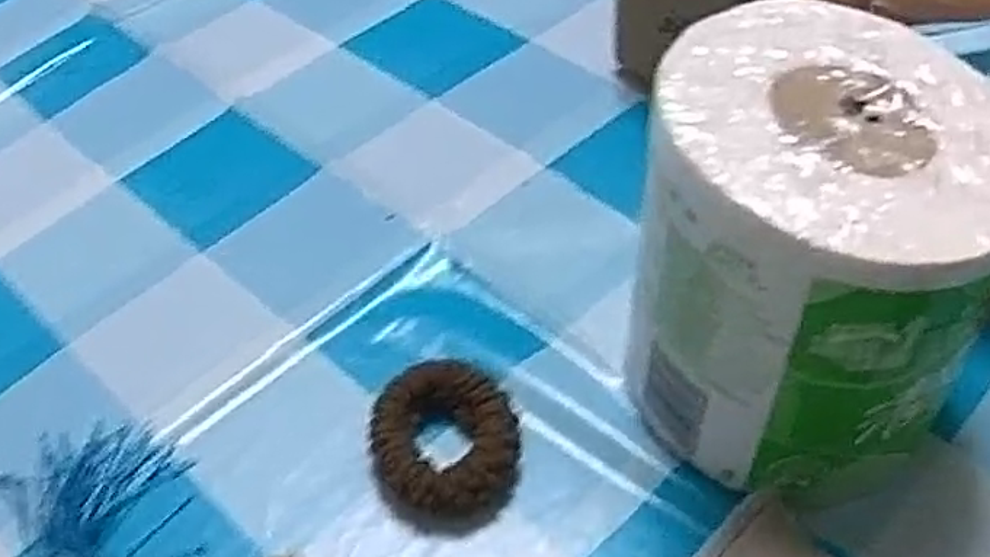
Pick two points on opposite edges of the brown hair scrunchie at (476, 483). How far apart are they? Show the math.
Physical size ≈ 4.1 cm
Edges: (369, 442), (519, 442)
Apparent size = 519 - 369 = 150 px
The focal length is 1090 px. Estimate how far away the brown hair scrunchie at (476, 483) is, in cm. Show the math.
Depth = focal length × physical size / apparent size = 1090 × 4.1 / 150 = 29.8 cm
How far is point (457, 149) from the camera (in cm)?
38.4
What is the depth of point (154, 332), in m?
0.350
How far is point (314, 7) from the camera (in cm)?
44.7
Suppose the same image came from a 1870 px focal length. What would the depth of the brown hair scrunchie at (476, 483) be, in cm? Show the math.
Depth = focal length × physical size / apparent size = 1870 × 4.1 / 150 = 51.1 cm
